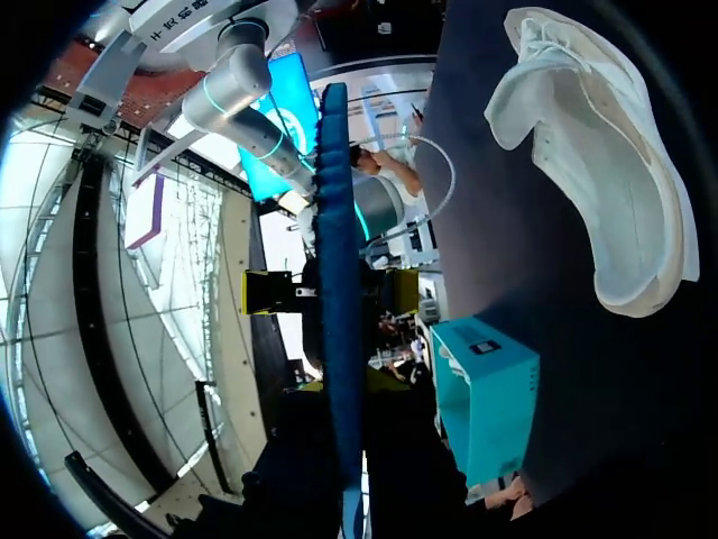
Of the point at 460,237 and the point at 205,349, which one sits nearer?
the point at 460,237

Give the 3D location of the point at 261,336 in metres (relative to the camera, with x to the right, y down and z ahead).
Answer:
(-2.585, 1.674, 5.970)

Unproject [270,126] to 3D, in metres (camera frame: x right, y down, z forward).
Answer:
(-0.192, -0.332, 0.432)

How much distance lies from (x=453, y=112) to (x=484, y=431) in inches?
25.74

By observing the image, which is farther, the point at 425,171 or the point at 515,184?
the point at 425,171

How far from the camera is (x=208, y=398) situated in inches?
155.06

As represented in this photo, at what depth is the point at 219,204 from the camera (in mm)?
5045

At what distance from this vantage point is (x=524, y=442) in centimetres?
29.4

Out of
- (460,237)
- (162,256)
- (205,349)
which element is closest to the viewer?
(460,237)

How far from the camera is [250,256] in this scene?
608.8cm

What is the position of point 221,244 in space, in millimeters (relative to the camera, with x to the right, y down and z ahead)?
(-3327, -753, 5144)

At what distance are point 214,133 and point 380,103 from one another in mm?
2687

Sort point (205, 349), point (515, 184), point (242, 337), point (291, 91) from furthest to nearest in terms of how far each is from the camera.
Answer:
point (242, 337), point (205, 349), point (291, 91), point (515, 184)

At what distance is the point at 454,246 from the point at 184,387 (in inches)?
209.16

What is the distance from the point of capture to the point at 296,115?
132.9 cm

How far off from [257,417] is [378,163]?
634.0 centimetres

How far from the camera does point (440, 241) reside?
881mm

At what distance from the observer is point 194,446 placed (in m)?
2.94

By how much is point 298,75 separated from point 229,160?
2.89 m

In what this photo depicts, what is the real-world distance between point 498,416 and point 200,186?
19.887 feet

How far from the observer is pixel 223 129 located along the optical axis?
0.37m

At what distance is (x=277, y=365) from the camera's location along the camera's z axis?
6262mm

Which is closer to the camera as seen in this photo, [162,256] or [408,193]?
[408,193]
